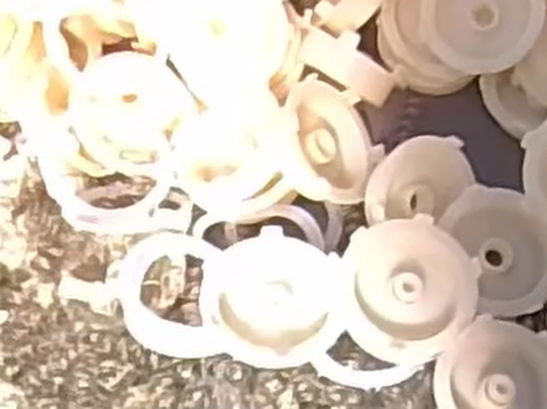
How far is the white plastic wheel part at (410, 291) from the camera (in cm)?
38.5
